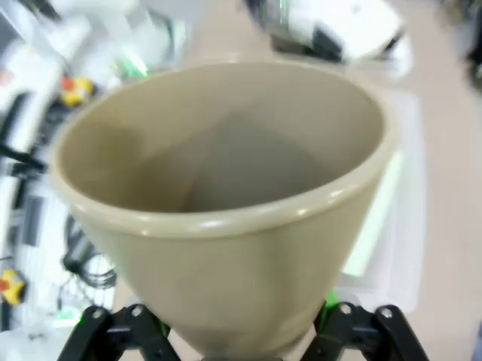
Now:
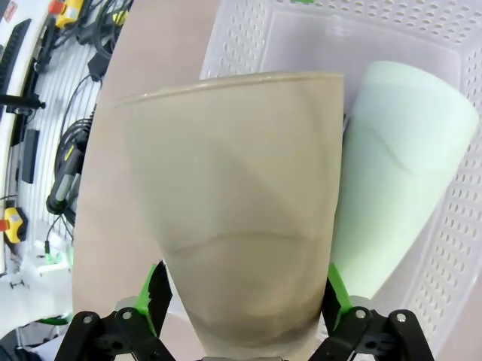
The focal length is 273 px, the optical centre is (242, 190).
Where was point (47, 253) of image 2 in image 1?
[59, 310]
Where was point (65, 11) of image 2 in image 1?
[74, 90]
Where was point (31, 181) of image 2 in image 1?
[33, 245]
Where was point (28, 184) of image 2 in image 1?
[29, 248]
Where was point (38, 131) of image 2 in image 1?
[42, 198]
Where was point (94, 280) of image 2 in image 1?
hidden
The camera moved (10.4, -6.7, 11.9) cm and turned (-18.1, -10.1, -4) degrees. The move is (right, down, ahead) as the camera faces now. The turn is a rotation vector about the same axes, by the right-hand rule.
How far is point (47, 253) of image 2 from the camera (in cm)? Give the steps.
In image 1: (59, 310)
Lens distortion: too large to triangulate
Estimated depth ~ 50.5 cm
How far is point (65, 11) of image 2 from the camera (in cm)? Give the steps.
In image 1: (74, 90)
Lens distortion: too large to triangulate
Estimated depth ~ 46.6 cm
